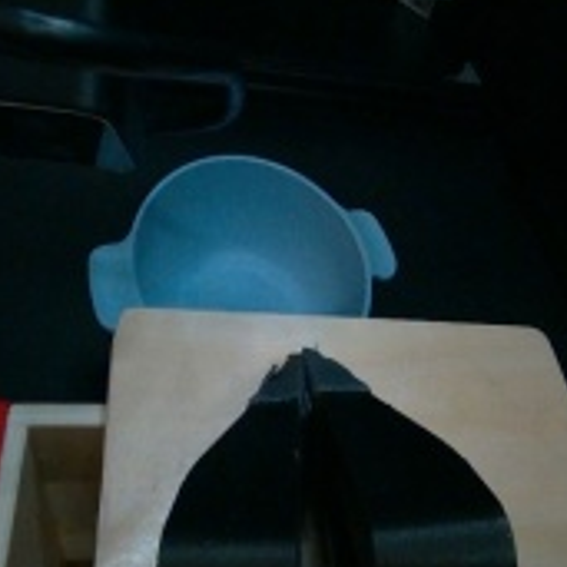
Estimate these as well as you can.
**Question:** What depth does the camera see the spot at pixel [263, 422] at? A rough figure will do.
**Answer:** Somewhere near 10 centimeters.

**Question:** Are the camera and the spot at pixel [465, 535] separated by more than 9 centimeters? True or false?
**Answer:** false

**Question:** Compute the depth of the spot at pixel [326, 392] in camera coordinates. A rough figure will do.
**Answer:** It's about 11 centimeters away.

**Question:** how far away is the spot at pixel [230, 515] from the camera in this shot
A rough figure will do.
**Answer:** Its depth is about 8 centimeters.

**Question:** How far from the spot at pixel [283, 508] is the spot at pixel [465, 535]? A rough figure will do.
**Answer:** Around 3 centimeters.

**Question:** What depth would a depth sensor at the camera report for the spot at pixel [283, 508]? A rough figure will do.
**Answer:** Roughly 8 centimeters from the viewpoint.

**Question:** How far off is the spot at pixel [280, 489] from the spot at pixel [263, 422]? A rough figure will do.
**Answer:** I get 2 centimeters.

